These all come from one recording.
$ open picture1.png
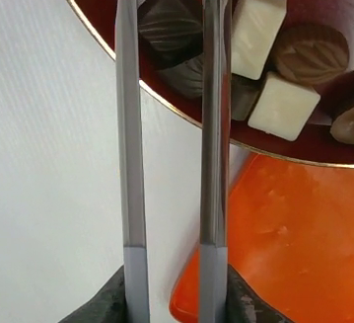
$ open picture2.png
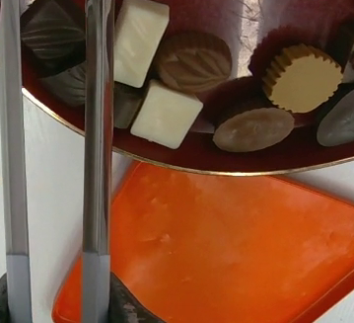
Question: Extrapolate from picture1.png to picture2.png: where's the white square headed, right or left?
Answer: left

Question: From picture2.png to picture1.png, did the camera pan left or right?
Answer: left

